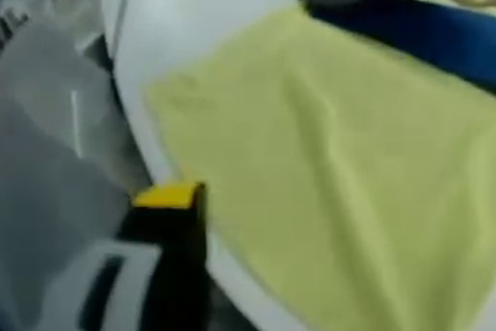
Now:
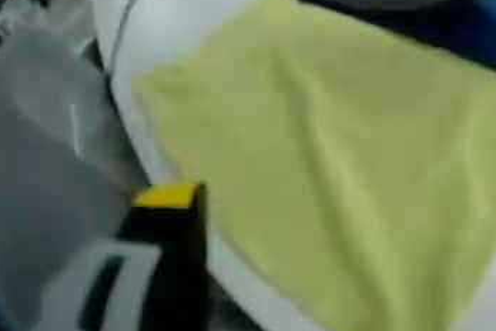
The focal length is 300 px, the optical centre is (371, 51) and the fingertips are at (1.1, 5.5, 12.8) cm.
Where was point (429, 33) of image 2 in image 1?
[440, 58]
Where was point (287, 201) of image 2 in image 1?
[293, 216]
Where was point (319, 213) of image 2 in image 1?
[326, 230]
